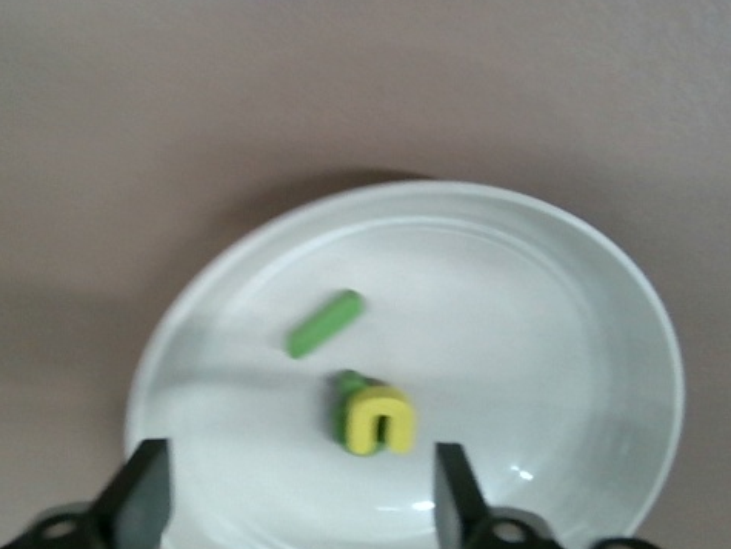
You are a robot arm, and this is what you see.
For the spot at [160, 445] and the spot at [679, 183], which is farther from the camera? the spot at [679, 183]
The beige plate near [588, 265] — depth? Roughly is fine. 0.21 meters
Between the beige plate near [588, 265] and the spot at [357, 382], what's the distance? Roughly is fine. 0.09 meters
What's the camera's distance to the spot at [423, 165]? Roughly is fine. 0.20 meters
How far from the camera would you say the spot at [120, 73] is? Roughly is fine. 0.18 meters
Along the viewing direction, how far away is the spot at [357, 382]? Roughly is fine. 0.22 meters
